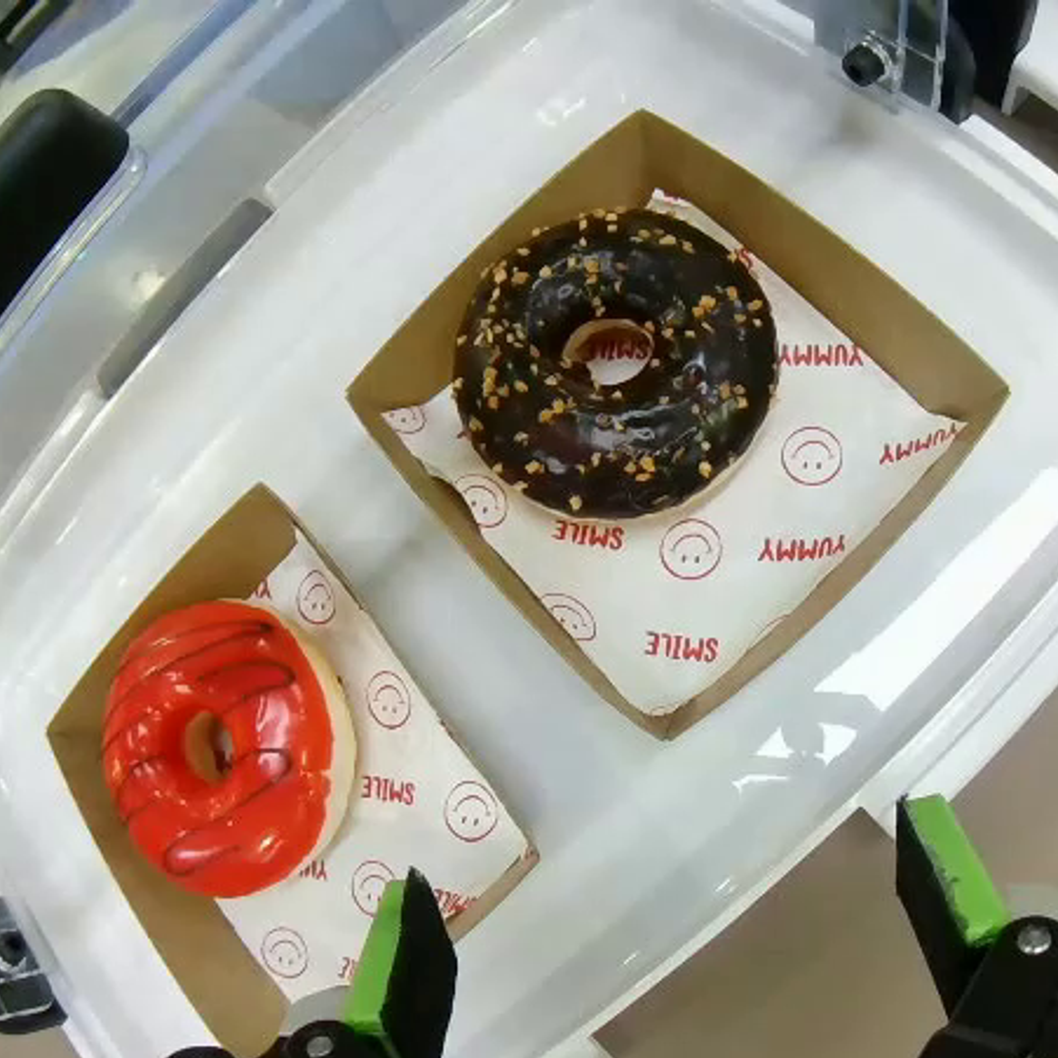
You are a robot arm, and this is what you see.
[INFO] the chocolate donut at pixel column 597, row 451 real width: 9 cm.
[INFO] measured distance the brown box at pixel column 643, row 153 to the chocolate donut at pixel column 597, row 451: 10 cm.
